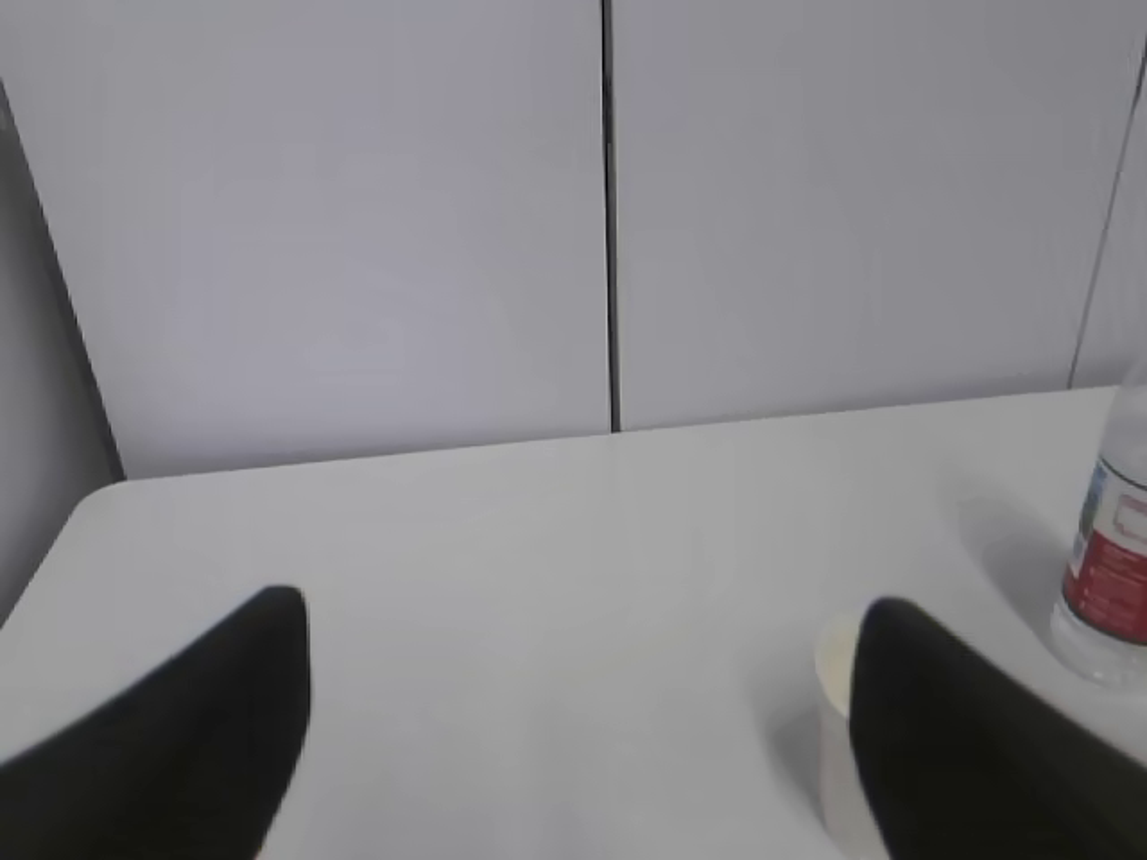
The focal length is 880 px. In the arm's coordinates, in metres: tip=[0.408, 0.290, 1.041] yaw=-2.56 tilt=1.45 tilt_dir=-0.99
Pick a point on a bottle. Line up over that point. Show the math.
Bottle: at (1112, 574)
Where the gripper would land: below the image
Error right in the image ≈ 0.260 m
Error up in the image ≈ 0.259 m
Image right, in the arm's axes = (cos(yaw), sin(yaw)) = (cos(-2.56), sin(-2.56)) = (-0.836, -0.549)
Image up, in the arm's axes = (-sin(yaw), cos(yaw)) = (0.549, -0.836)
Move = error right × image right + error up × image up = 0.260 × (-0.836, -0.549) + 0.259 × (0.549, -0.836) = (-0.075, -0.359) m
Goal = tip + move = (0.408, 0.290) + (-0.075, -0.359) = (0.333, -0.069) m
Length of the move = √((-0.075)² + (-0.359)²) = 0.367 m
Already lined up (within 0.02 m)? 0.367 ≥ 0.02, so no
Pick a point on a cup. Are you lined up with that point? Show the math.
Cup: at (834, 726)
Where the gripper would land: below the image
Error right in the image ≈ 0.101 m
Error up in the image ≈ 0.170 m
Image right, in the arm's axes = (cos(yaw), sin(yaw)) = (cos(-2.56), sin(-2.56)) = (-0.836, -0.549)
Image up, in the arm's axes = (-sin(yaw), cos(yaw)) = (0.549, -0.836)
Move = error right × image right + error up × image up = 0.101 × (-0.836, -0.549) + 0.170 × (0.549, -0.836) = (0.009, -0.198) m
Goal = tip + move = (0.408, 0.290) + (0.009, -0.198) = (0.417, 0.092) m
Length of the move = √(0.009² + (-0.198)²) = 0.198 m
Lined up (within 0.02 m)? 0.198 ≥ 0.02, so no
